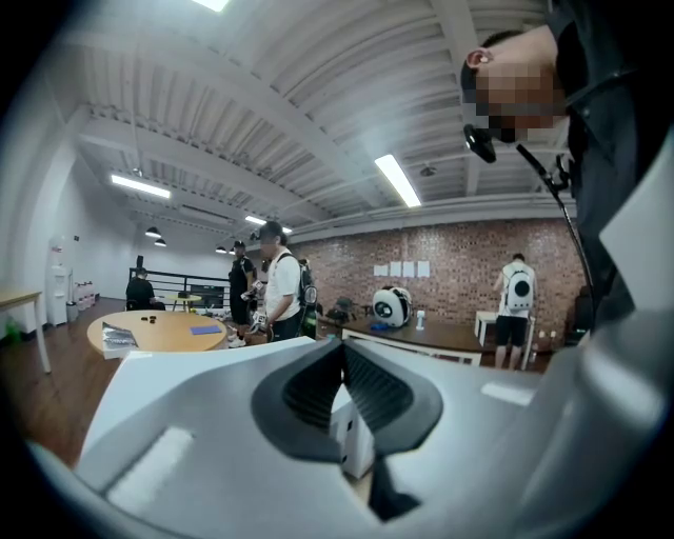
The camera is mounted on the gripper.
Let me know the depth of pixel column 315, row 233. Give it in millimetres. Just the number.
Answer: 4264
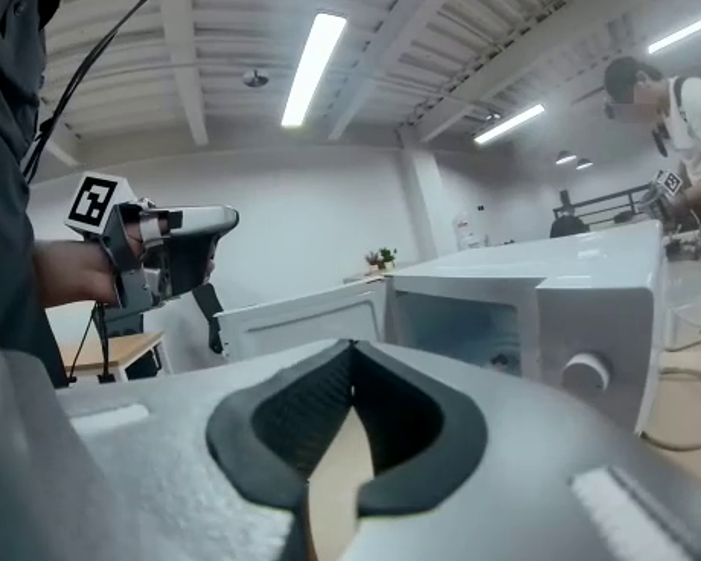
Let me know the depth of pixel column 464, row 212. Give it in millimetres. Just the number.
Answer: 3596
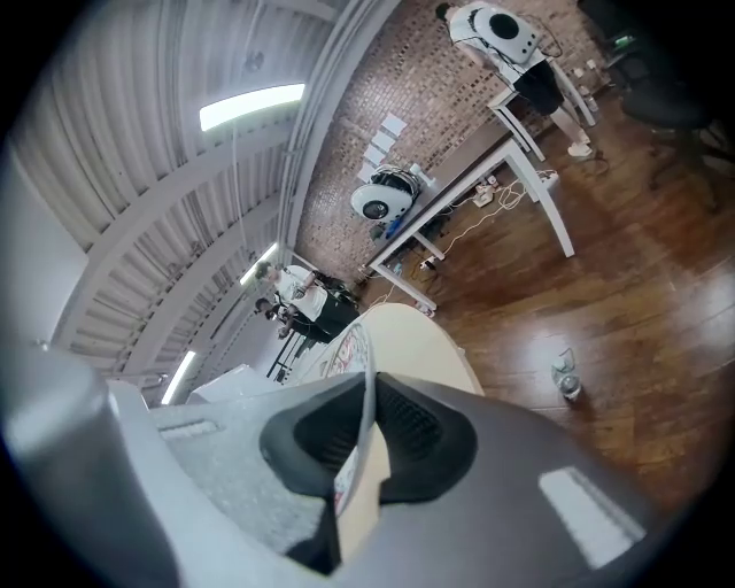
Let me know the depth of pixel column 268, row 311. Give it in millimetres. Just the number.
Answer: 2196
